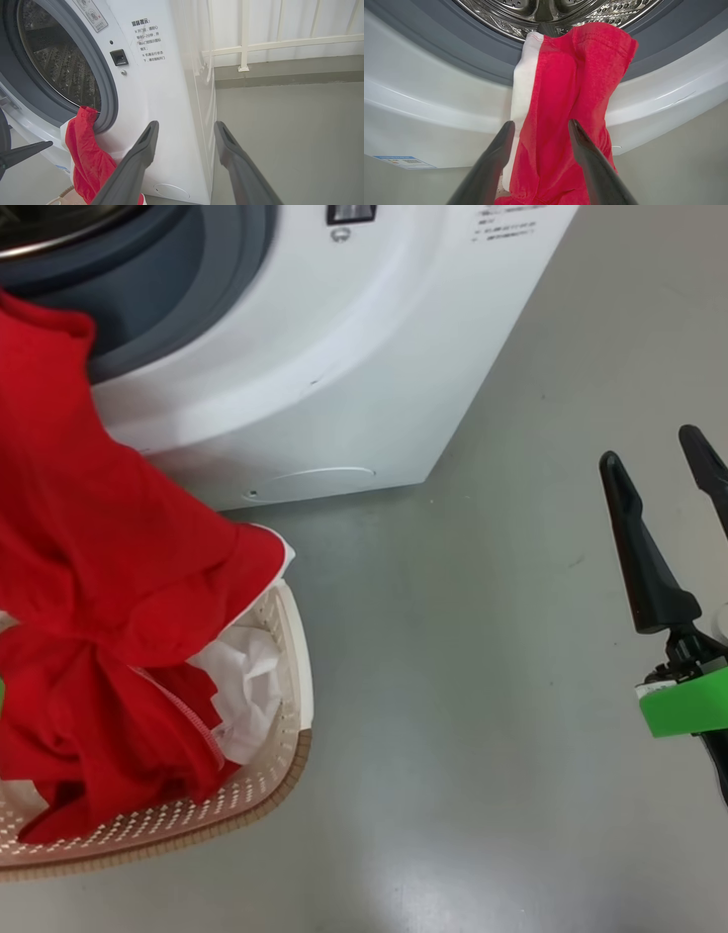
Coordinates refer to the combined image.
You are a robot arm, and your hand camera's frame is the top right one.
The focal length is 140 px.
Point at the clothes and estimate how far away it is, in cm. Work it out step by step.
Location: (557, 94)
Edges: (511, 108), (605, 122)
Span in pixels = √((605 - 511)² + (122 - 108)²) = 95 px
Real span ≈ 9.2 cm
Depth = focal length · real span / span in pixels = 140 · 9.2 / 95 = 13.6 cm
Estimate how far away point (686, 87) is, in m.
0.170
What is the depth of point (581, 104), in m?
0.131
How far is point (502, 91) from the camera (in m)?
0.155
